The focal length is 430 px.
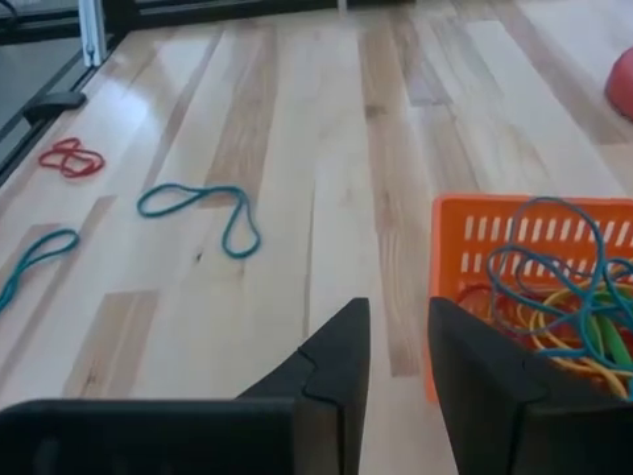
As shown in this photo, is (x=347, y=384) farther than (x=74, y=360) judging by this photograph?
No

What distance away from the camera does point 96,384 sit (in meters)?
0.244

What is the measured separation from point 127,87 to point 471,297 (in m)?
0.449

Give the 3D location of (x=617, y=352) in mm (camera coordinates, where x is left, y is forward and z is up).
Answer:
(-138, 182, -53)

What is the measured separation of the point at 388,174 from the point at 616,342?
193mm

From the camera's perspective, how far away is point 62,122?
0.465 m

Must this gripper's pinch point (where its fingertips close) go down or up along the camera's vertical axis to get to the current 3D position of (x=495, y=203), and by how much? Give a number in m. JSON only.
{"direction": "up", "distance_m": 0.037}

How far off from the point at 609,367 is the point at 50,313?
31.4 centimetres

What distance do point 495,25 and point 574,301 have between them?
0.408m

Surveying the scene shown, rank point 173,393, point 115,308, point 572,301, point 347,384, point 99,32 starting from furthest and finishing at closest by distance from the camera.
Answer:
point 99,32, point 115,308, point 173,393, point 572,301, point 347,384

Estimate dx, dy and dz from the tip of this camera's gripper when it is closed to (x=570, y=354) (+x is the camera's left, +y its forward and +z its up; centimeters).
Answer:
(-9.3, 7.4, -3.3)

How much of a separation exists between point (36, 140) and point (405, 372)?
0.423 m

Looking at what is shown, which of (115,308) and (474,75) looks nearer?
(115,308)

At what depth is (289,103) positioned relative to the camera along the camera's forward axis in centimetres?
42.8

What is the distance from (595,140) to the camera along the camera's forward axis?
32.0 cm

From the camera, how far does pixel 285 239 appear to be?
0.298 metres

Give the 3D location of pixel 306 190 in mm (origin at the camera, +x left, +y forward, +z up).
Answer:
(6, 331, 36)

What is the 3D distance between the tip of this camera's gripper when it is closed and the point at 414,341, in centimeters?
13.0

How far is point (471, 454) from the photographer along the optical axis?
0.246 feet

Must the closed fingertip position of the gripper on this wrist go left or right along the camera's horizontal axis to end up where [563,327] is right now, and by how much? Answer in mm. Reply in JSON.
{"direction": "right", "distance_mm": 101}

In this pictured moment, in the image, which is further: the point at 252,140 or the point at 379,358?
the point at 252,140

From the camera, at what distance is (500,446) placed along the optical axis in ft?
0.207

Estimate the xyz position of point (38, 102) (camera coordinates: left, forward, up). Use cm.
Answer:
(29.3, 48.6, 14.3)

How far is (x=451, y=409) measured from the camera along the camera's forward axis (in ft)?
0.277

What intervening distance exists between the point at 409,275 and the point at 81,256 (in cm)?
22.8

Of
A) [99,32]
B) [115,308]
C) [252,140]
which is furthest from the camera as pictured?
[99,32]

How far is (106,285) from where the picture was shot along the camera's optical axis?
0.294 meters
